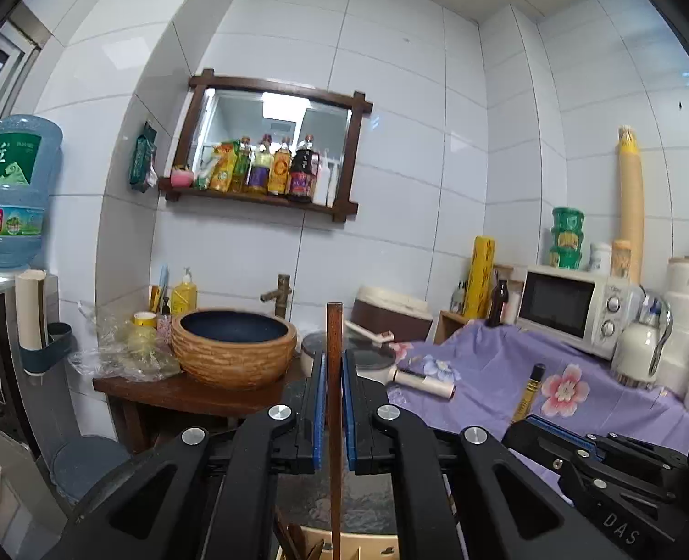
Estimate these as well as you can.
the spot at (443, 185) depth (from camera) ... 122.1 centimetres
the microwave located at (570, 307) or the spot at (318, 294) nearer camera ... the microwave located at (570, 307)
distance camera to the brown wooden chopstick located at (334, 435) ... 11.2 centimetres
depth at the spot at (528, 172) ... 101.3 centimetres
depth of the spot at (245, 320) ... 93.9 centimetres
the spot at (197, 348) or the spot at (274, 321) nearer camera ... the spot at (197, 348)
